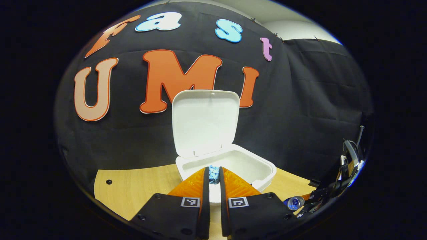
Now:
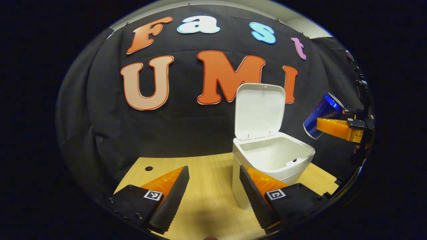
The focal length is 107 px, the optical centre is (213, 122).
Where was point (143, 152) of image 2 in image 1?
[100, 164]
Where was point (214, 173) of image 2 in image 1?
[170, 186]
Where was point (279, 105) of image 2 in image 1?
[231, 114]
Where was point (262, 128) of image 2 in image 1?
[210, 142]
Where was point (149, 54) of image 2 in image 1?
[99, 57]
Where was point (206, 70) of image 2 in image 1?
[150, 73]
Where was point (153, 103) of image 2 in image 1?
[96, 114]
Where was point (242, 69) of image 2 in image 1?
[193, 71]
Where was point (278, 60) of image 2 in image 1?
[239, 60]
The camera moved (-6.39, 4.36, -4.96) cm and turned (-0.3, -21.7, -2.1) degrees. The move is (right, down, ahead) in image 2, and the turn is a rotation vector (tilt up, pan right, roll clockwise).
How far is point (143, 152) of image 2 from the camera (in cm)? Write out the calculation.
Match in image 1: (100, 164)
Lens distortion: too large to triangulate
Estimated depth ≈ 56.7 cm
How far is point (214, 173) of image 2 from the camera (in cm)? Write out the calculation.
Match in image 1: (170, 186)
Lens distortion: too large to triangulate
Estimated depth ≈ 51.3 cm
